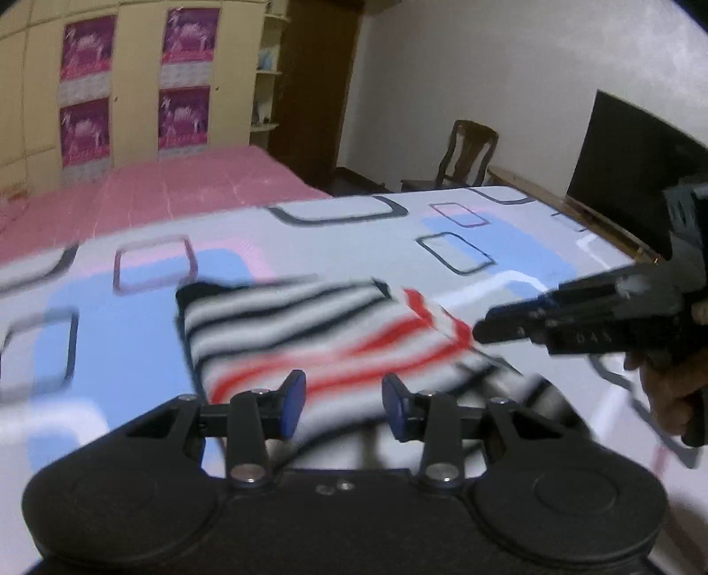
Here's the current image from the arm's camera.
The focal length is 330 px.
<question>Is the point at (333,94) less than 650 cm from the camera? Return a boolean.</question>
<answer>True</answer>
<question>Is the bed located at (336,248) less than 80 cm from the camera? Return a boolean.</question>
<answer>True</answer>
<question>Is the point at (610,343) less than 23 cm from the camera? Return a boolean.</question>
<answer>True</answer>
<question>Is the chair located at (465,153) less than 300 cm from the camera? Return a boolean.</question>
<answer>True</answer>
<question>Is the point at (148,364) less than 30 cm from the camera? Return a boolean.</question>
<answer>True</answer>
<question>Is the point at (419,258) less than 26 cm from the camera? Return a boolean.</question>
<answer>False</answer>
